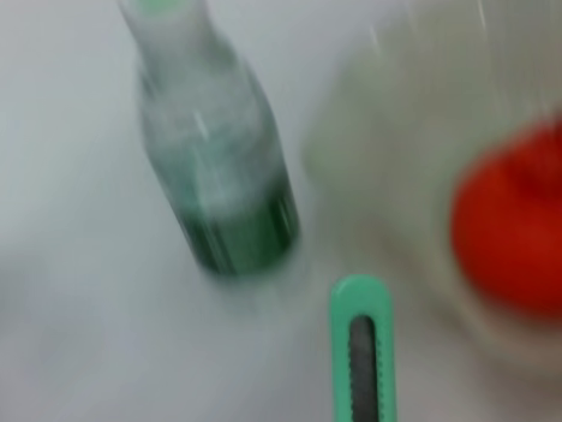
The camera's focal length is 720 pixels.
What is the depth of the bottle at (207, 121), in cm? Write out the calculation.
Real size: about 5.6 cm
Edges: (144, 144), (266, 101)
Size in the image = sqrt((266 - 144)^2 + (144 - 101)^2) = 129 px
Distance = focal length * real size / size in the image = 720 * 5.6 / 129 = 31.3 cm
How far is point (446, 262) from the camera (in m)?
0.365
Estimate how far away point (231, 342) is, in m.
0.372
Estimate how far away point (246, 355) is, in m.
0.365
